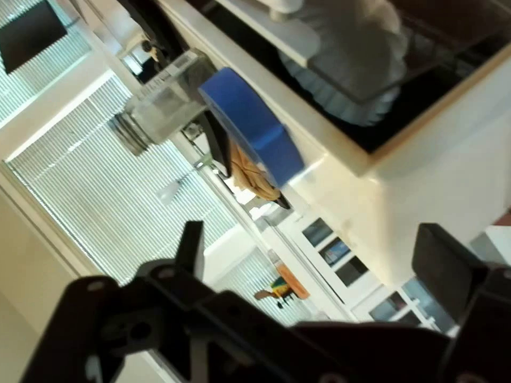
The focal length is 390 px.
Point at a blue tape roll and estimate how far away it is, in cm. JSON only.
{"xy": [255, 129], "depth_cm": 26.7}
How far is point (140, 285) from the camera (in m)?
0.115
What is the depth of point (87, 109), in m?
2.328
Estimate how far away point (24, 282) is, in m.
2.374
